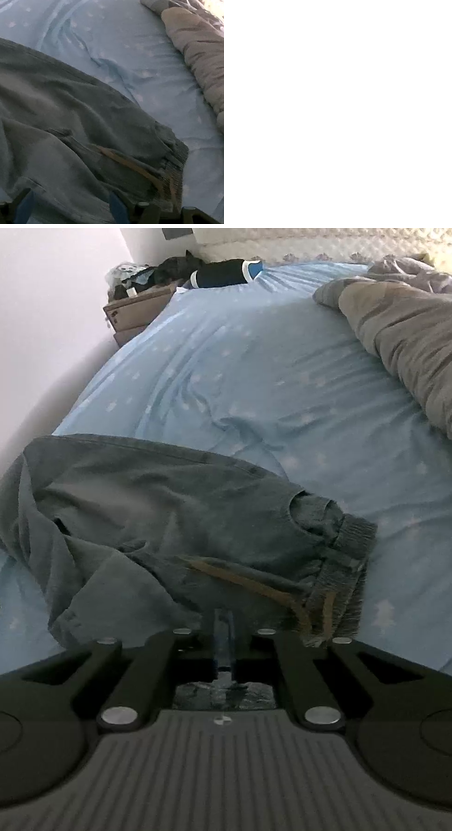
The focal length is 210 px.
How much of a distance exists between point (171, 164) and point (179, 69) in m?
0.41

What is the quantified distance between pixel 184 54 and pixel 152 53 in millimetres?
126

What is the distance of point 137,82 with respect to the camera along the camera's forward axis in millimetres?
628

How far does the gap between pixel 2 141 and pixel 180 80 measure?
0.60m

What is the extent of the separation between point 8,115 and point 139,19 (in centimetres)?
74.7

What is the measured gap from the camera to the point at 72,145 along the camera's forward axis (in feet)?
1.31

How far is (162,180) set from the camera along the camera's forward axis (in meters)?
0.43

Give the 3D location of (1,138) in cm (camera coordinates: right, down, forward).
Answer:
(-21.2, 4.7, 36.2)

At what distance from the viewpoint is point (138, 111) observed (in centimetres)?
51.8

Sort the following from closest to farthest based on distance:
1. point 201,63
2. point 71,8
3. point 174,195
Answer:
point 174,195, point 201,63, point 71,8

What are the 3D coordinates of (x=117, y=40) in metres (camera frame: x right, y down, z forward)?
(0.026, -0.261, 0.737)

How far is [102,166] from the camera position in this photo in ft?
1.33

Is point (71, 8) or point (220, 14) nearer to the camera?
point (71, 8)

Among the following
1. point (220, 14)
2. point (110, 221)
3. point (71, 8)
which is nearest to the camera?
point (110, 221)

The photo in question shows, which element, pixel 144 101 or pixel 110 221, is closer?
pixel 110 221

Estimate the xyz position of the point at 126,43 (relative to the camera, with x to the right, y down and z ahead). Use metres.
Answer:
(0.060, -0.255, 0.746)

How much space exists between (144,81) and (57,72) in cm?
26.6

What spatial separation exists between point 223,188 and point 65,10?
846 millimetres

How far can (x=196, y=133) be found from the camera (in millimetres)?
589

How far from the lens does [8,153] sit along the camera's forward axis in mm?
353

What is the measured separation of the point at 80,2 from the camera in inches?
33.64

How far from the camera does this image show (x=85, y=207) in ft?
1.11

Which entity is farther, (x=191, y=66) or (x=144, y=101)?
(x=191, y=66)
